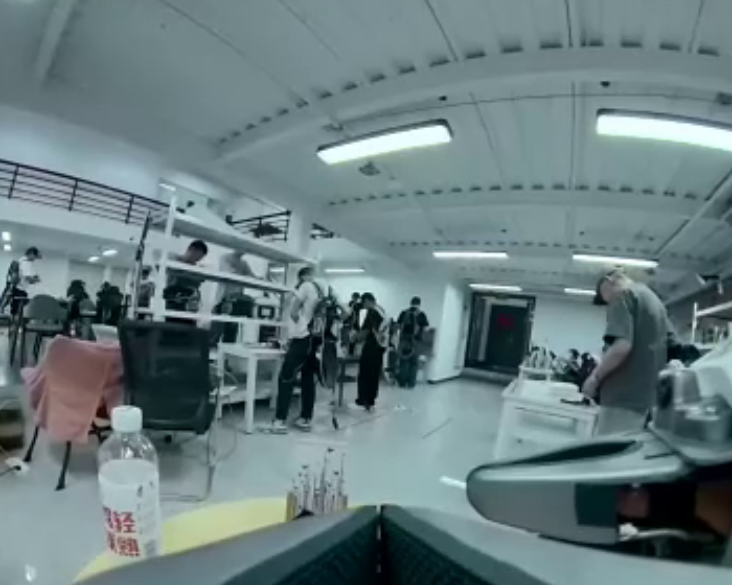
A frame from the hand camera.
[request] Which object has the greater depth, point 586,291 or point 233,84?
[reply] Point 586,291
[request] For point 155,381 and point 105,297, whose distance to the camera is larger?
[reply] Point 105,297
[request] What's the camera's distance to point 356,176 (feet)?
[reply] 12 feet
